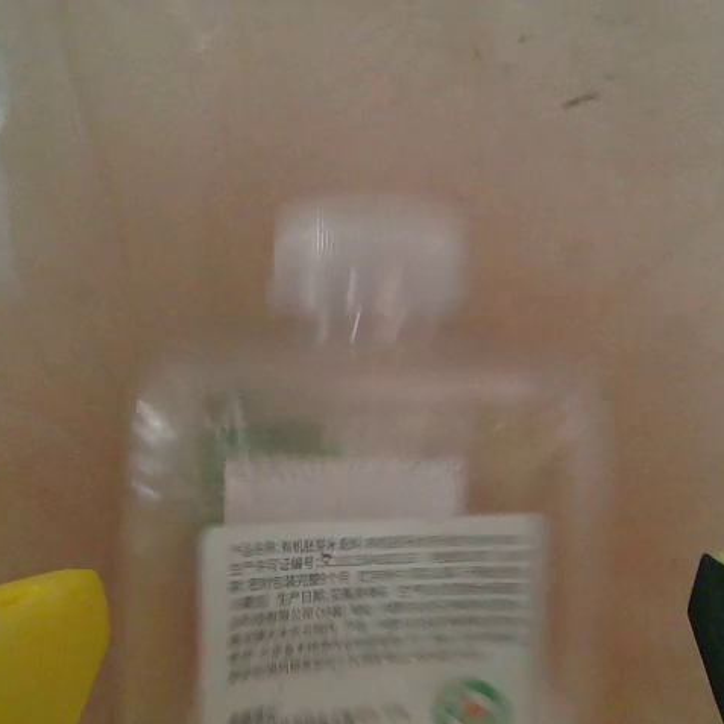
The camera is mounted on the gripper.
Question: How much lateral travel brings the tool tip in line with the white cap located at (377, 258)?
Answer: left 6 mm

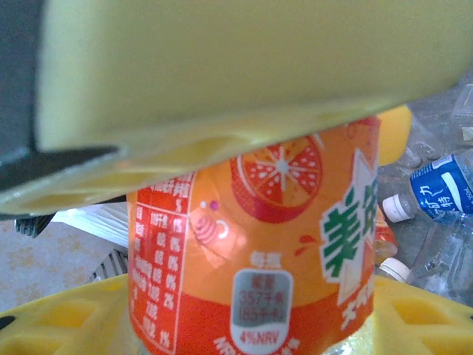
Question: How much lateral travel brings the tool tip in line with the blue-labelled bottle located at (440, 190)?
Answer: right 202 mm

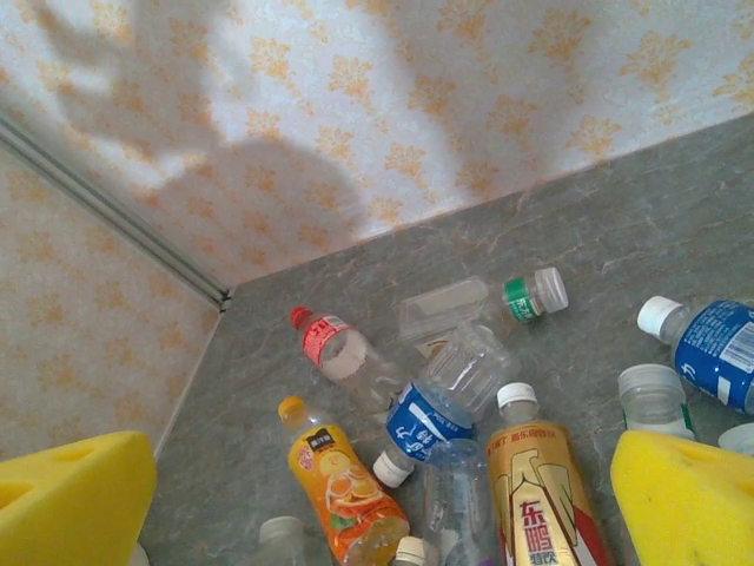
Question: How much lateral travel brings the tool tip in line with the orange bottle located at (365, 525)?
Answer: left 13 mm

